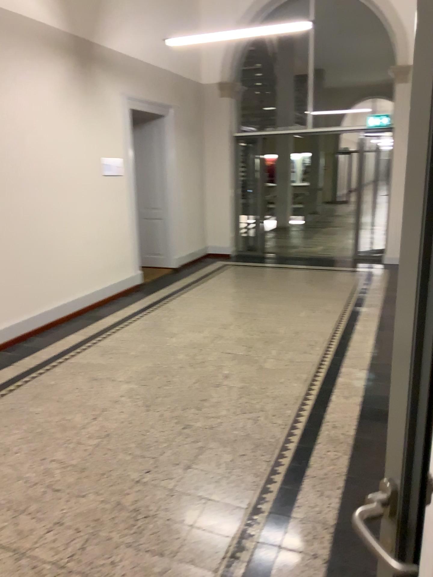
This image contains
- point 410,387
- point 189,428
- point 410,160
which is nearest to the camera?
point 410,160

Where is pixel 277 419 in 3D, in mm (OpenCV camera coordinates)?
(399, 885, 3078)

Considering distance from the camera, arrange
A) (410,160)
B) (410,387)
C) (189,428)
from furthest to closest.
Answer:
1. (189,428)
2. (410,387)
3. (410,160)

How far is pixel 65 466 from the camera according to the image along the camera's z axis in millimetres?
2619

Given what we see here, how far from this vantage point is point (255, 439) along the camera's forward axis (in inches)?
112

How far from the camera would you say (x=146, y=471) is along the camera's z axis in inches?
101

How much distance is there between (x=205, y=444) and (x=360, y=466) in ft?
2.88

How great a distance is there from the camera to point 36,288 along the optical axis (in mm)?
4867

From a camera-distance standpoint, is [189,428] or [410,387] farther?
[189,428]

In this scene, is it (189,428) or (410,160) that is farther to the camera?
(189,428)

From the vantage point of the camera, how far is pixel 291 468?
2.56 metres

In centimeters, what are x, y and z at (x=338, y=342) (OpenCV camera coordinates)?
(112, 55, 434)

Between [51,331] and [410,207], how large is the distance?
4563mm

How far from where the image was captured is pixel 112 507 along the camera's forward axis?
2.30 meters

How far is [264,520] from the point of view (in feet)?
7.18

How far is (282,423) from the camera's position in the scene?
3.03 metres

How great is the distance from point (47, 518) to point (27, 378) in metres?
1.68

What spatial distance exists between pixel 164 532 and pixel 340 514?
31.9 inches

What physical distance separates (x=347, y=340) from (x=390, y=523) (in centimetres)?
370

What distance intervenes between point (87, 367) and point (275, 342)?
1.67 meters

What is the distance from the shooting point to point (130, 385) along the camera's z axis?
3578 mm

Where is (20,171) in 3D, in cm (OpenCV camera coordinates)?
(-186, -106, 455)
